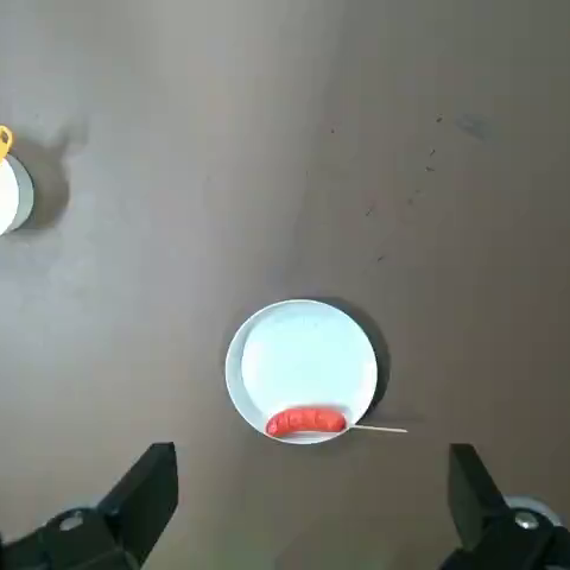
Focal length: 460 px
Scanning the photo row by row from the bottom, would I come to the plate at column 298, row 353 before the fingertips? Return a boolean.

False.

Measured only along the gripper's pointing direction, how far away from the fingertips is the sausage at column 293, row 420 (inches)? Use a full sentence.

Along the gripper's pointing direction, the sausage at column 293, row 420 lies ahead of the fingertips by 15.2 in.

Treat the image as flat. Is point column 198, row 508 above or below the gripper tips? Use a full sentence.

In the image, point column 198, row 508 is below the gripper tips.

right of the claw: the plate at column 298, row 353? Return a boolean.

False

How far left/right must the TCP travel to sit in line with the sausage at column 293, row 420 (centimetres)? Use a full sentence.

The lateral offset of the sausage at column 293, row 420 from the gripper fingertips is 5.0 cm to the left.

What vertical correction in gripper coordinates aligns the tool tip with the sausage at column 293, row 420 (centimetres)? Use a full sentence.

The gripper's vertical error to the sausage at column 293, row 420, expressed in its own frame, is 15.4 cm down.

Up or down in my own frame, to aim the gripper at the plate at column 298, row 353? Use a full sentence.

To aim directly at the plate at column 298, row 353, the end effector must shift, in its own frame, down.

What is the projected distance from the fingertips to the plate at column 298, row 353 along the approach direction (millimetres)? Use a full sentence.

The fingertips would draw level with the plate at column 298, row 353 after a forward move of 406 mm.

